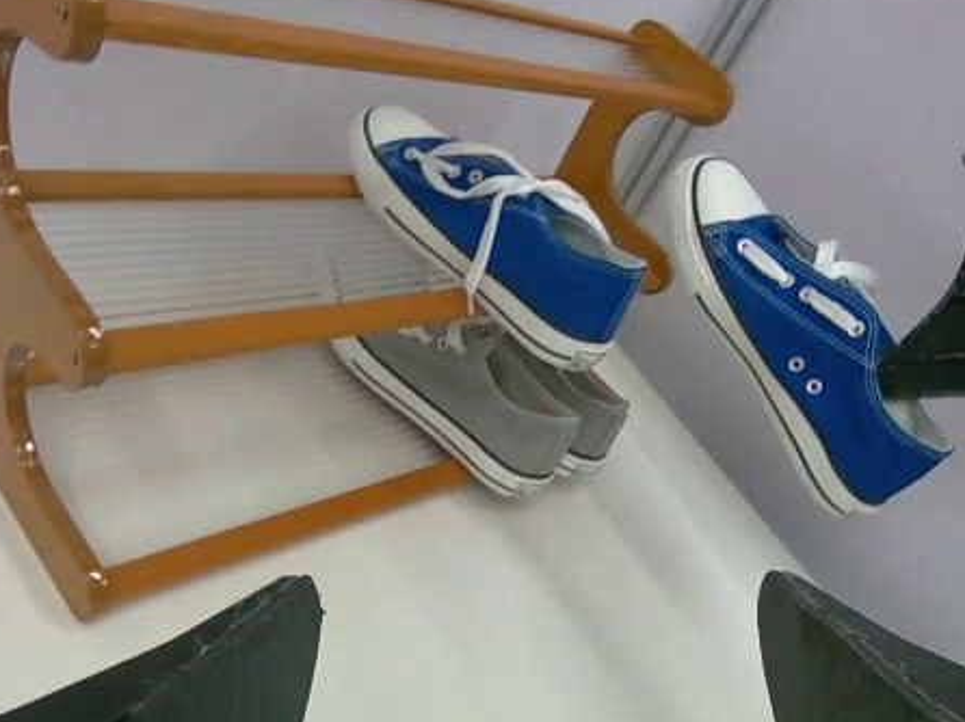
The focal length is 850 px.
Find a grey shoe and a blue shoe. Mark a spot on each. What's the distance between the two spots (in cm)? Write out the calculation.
Grey shoe: pixel (448, 377), depth ≈ 63.3 cm
Blue shoe: pixel (795, 312), depth ≈ 50.3 cm
Offset across the image ≈ 22.0 cm
Depth offset = 63.3 − 50.3 = 13.0 cm
Total distance = √(offset across the image² + depth offset²) = √(22.0² + 13.0²) = 25.6 cm
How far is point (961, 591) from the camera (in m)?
0.77
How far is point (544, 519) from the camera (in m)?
0.68
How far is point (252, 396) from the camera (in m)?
0.62
